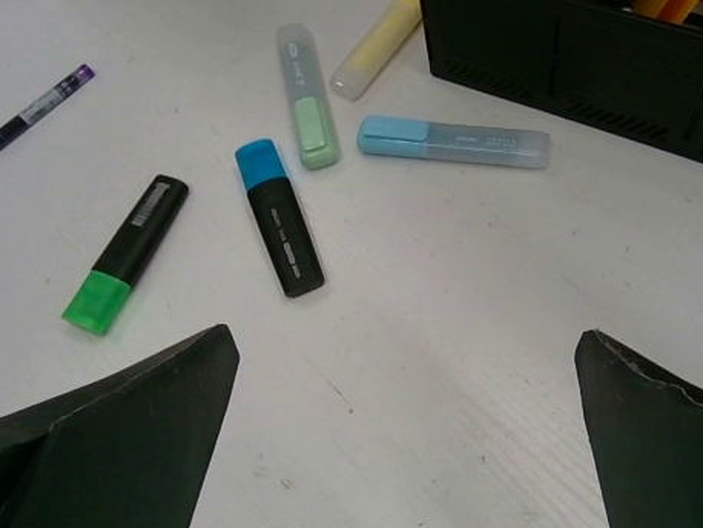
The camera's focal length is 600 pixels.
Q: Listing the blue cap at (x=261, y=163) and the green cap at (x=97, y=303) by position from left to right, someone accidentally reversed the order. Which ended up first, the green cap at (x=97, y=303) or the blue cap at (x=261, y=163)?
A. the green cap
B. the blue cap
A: B
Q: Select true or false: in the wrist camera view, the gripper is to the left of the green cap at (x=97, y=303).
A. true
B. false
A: B
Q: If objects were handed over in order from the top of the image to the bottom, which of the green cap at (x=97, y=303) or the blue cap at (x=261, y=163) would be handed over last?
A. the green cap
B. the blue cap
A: A
